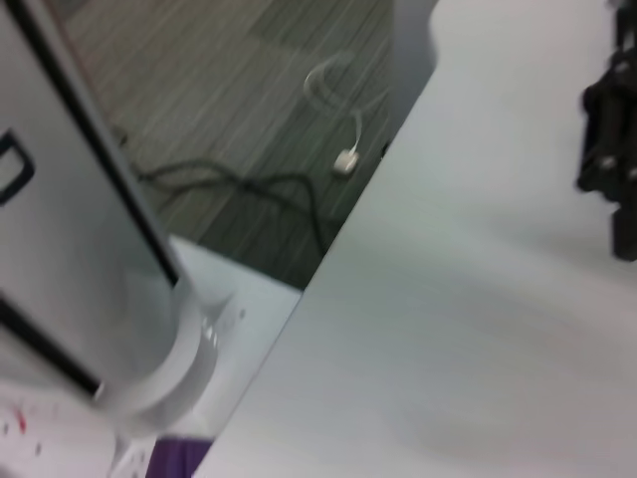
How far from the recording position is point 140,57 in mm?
1575

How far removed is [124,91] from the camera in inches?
59.52

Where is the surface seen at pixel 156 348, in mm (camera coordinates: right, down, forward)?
(-198, 127, 713)

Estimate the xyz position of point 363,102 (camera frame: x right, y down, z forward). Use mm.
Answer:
(91, -328, 1431)

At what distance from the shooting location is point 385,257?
341 mm

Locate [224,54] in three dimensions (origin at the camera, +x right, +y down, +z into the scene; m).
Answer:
(-0.258, -0.476, 1.549)

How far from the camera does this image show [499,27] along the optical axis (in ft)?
1.45

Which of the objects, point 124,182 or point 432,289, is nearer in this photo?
point 432,289

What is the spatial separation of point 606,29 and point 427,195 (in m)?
0.20

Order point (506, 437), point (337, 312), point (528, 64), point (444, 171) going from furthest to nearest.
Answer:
point (528, 64)
point (444, 171)
point (337, 312)
point (506, 437)

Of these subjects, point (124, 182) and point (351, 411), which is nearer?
point (351, 411)

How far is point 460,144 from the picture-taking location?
38.3 centimetres

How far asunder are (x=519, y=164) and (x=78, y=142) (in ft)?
1.14

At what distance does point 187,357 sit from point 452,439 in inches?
20.76

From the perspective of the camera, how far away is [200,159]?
1.36 metres

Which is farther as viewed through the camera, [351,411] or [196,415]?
[196,415]

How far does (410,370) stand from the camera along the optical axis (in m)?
0.30

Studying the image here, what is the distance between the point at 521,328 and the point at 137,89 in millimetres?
1388

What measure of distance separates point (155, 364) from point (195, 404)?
0.12 metres

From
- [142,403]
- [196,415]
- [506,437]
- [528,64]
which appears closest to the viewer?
[506,437]

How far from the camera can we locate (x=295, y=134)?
1386mm

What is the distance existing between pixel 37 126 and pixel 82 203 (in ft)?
0.28

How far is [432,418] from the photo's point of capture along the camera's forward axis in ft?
0.96
